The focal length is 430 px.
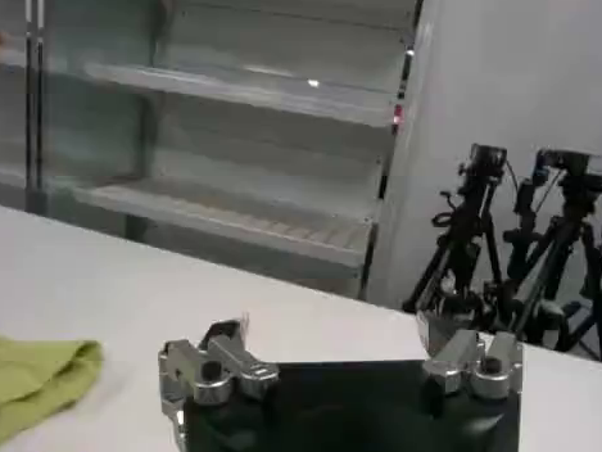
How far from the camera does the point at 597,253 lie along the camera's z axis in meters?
1.129

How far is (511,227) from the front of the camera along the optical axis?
1.425 m

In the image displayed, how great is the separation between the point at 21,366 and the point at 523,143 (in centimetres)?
152.3

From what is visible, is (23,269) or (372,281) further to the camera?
(372,281)

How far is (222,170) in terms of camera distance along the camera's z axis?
61.91 inches

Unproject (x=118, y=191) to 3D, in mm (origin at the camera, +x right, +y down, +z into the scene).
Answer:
(-579, -108, 1392)

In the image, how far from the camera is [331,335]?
0.530 metres

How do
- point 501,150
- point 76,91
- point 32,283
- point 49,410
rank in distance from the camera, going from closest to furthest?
1. point 49,410
2. point 32,283
3. point 501,150
4. point 76,91

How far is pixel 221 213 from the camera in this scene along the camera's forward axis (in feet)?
4.316

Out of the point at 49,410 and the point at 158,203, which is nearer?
the point at 49,410

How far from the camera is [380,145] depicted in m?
1.388

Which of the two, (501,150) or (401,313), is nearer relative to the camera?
(401,313)

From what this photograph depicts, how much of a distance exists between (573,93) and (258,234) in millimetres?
1147

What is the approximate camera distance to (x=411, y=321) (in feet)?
1.959

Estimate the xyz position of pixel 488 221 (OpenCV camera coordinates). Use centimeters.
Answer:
(46.7, -1.1, 103.0)

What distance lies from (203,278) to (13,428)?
337 millimetres

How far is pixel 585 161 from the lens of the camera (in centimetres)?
104.9

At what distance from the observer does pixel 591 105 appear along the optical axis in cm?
136.3

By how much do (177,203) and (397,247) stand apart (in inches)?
31.22

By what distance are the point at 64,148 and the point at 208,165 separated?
1.520ft

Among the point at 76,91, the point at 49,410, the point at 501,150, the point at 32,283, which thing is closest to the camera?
the point at 49,410

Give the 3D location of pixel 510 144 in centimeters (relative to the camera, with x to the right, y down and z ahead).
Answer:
(73.3, -28.5, 144.7)

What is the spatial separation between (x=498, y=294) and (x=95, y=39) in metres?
1.375
